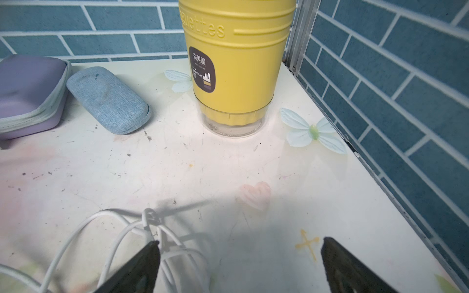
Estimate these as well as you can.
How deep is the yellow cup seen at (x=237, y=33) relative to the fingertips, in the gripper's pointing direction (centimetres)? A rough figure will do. 9 cm
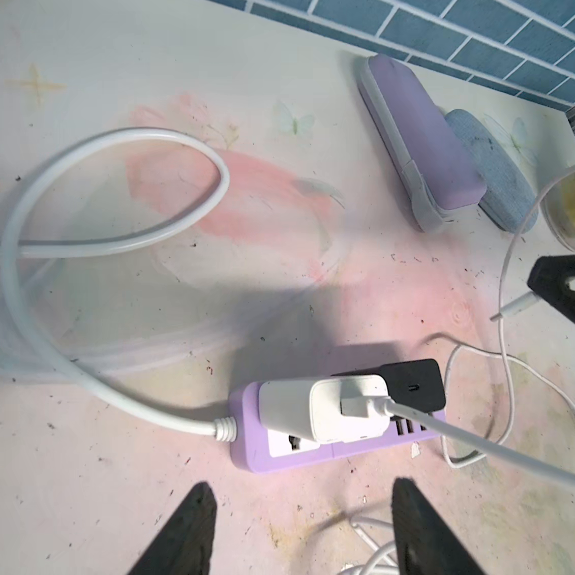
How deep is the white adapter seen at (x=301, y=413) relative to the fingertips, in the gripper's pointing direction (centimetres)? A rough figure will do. 6 cm
